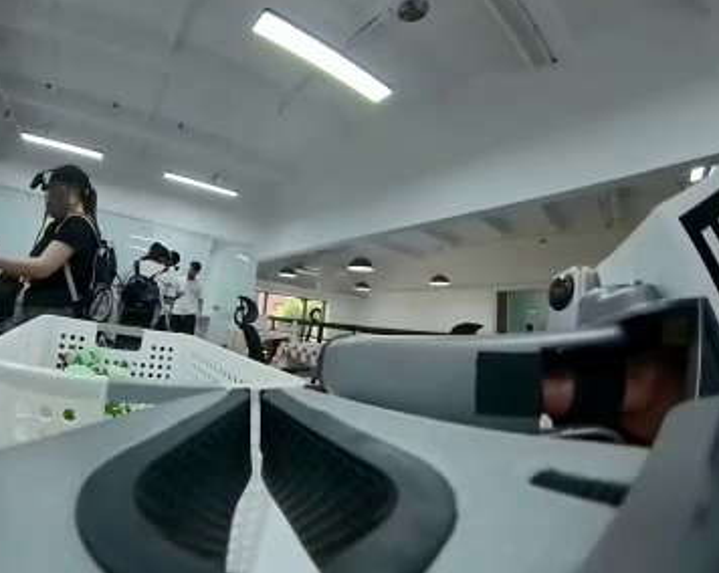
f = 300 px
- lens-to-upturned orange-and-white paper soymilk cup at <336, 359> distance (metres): upturned orange-and-white paper soymilk cup not found
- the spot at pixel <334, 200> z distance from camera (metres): 4.51
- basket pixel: <81, 378>
